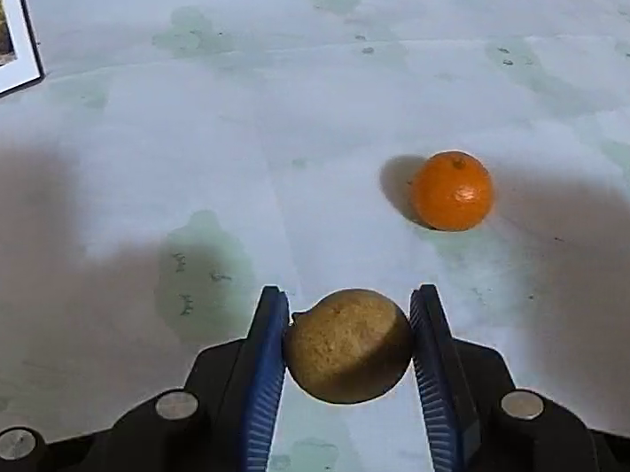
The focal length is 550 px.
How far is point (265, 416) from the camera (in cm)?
8.5
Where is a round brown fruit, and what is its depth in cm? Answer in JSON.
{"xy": [348, 345], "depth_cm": 10.1}
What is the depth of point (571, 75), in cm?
37.6
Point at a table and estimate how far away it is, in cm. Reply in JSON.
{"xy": [1, 288], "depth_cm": 20.1}
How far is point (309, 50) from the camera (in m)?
0.351
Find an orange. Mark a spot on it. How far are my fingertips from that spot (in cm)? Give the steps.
Where the fingertips would meet: at (347, 303), depth: about 13.1 cm
Orange: at (450, 190), depth: about 24.4 cm
Forward = object depth - fingertip depth = 24.4 - 13.1 = 11.3 cm
Right of the fingertips: about 4.7 cm
Down from the fingertips: about -2.2 cm
Total distance = sqrt(forward^2 + right^2 + down^2) = sqrt(11.3^2 + 4.7^2 + (-2.2)^2) = 12.4 cm
